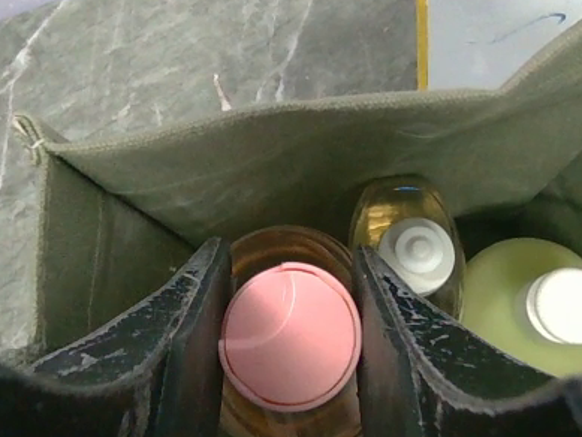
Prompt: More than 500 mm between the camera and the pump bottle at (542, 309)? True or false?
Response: False

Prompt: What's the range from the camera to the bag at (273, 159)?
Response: Around 161 mm

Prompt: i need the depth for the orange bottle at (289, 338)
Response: Around 121 mm

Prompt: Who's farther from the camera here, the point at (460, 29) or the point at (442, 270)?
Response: The point at (460, 29)

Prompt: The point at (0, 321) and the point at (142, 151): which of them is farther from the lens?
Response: The point at (0, 321)

